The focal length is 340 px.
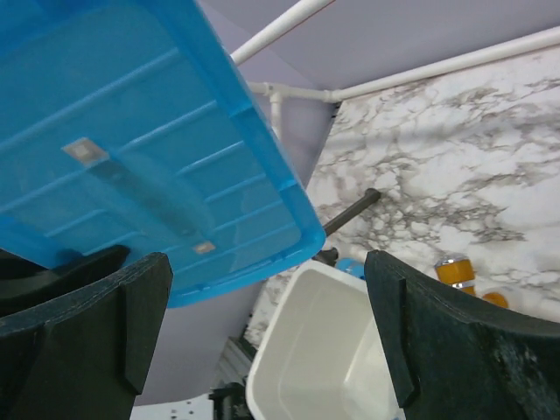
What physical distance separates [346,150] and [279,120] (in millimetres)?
191

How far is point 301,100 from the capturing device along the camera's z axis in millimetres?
956

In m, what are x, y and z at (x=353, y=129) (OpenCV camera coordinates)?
(0.180, -0.208, 0.863)

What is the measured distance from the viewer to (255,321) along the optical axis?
2.864ft

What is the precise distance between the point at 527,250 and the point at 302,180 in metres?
0.608

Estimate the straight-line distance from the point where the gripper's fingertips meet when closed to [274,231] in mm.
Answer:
209

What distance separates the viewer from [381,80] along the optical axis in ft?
2.679

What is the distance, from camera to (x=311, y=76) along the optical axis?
3.126 feet

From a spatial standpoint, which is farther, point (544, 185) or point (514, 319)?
point (544, 185)

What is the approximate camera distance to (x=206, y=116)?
238 millimetres

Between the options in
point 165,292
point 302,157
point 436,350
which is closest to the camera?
point 436,350

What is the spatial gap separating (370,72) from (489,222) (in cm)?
49.3

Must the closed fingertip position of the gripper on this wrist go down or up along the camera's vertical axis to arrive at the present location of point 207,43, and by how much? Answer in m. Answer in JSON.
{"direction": "up", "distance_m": 0.119}

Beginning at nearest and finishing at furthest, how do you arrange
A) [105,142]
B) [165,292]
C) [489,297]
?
[165,292] < [105,142] < [489,297]

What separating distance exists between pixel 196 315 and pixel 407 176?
610mm

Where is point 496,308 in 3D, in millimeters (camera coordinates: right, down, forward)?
(51, 23, 81)

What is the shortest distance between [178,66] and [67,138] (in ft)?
0.303

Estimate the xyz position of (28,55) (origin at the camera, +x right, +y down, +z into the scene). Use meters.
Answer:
(-0.139, -0.086, 0.186)

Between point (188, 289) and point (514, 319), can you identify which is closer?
point (514, 319)

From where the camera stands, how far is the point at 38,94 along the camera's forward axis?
0.203 meters

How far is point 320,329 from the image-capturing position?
21.72 inches

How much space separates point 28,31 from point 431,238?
561 millimetres

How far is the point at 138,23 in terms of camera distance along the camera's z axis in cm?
18.6

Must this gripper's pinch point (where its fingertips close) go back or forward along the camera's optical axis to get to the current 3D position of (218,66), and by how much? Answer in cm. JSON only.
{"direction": "forward", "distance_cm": 6.5}

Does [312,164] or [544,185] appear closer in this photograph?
[544,185]

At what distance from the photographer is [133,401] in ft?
0.360

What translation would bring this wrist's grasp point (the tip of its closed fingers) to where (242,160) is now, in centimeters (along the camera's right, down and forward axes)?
(-2.5, -6.0, 12.5)
